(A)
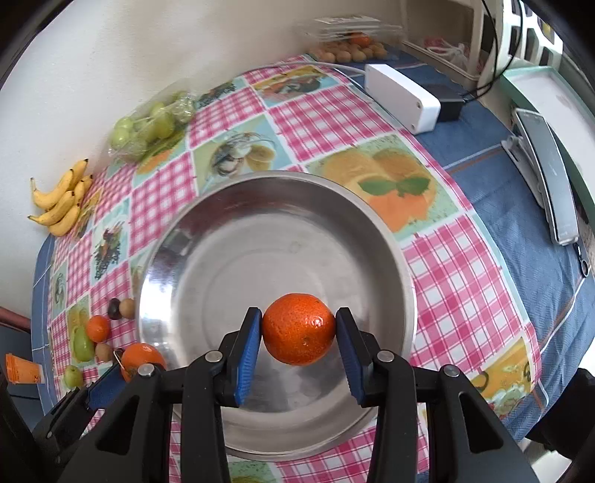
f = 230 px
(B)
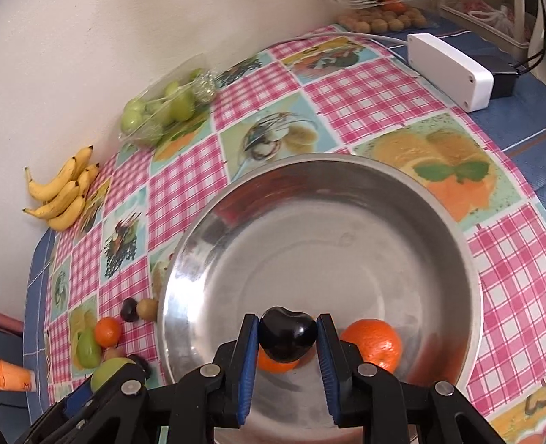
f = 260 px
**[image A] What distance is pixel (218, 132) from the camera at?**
about 27.9 cm

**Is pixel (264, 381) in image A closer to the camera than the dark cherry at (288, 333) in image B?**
no

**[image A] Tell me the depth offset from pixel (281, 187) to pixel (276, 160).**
about 4.6 cm

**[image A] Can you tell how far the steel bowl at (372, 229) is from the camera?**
about 15.6 cm

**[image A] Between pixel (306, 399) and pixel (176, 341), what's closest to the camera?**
pixel (306, 399)

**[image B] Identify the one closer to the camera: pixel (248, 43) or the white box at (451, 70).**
the white box at (451, 70)

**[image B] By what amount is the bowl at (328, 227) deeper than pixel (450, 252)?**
about 7.0 cm

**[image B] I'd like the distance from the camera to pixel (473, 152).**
about 17.3 cm

